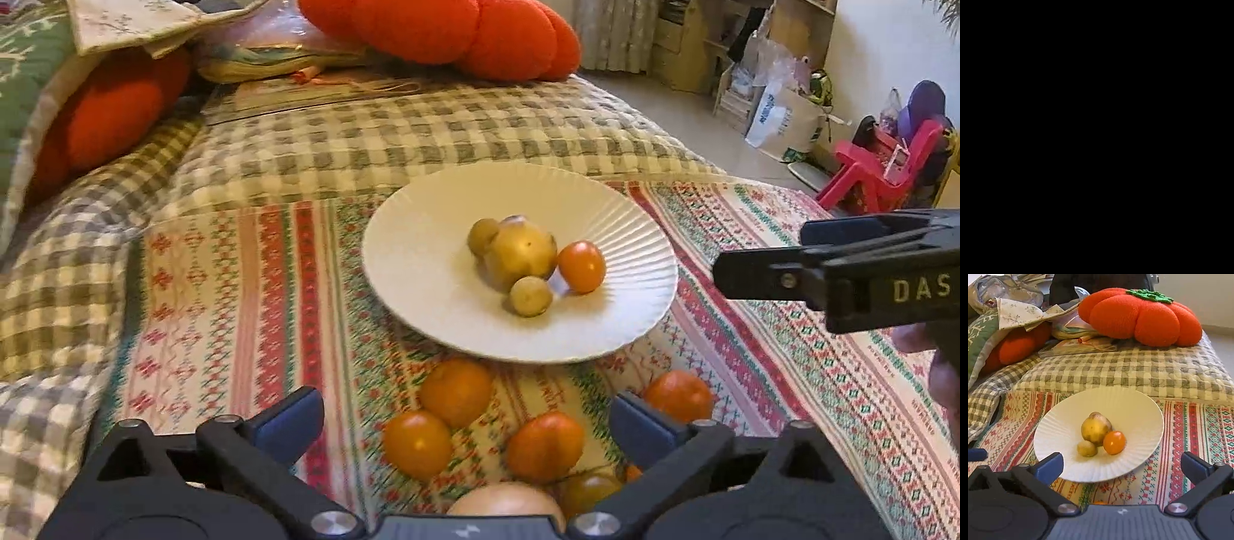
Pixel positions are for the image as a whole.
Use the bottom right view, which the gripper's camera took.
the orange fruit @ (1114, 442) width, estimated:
0.04 m
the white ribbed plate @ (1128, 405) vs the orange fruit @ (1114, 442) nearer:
the orange fruit
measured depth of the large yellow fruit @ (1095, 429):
0.29 m
